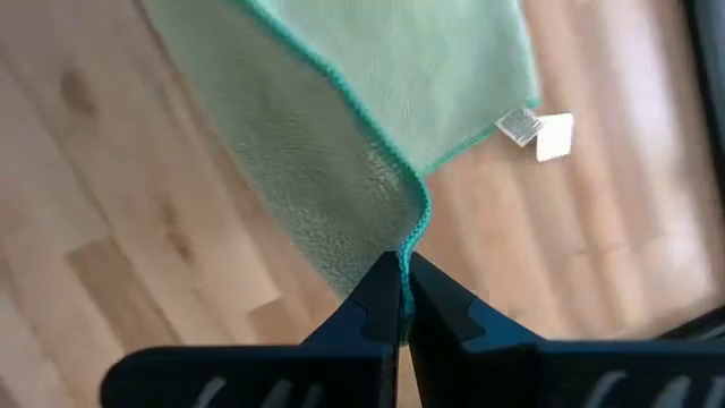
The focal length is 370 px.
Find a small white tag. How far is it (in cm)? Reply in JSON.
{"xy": [519, 124], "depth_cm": 31.1}
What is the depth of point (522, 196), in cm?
32.3
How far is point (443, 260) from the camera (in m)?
0.322
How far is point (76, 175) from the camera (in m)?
0.268
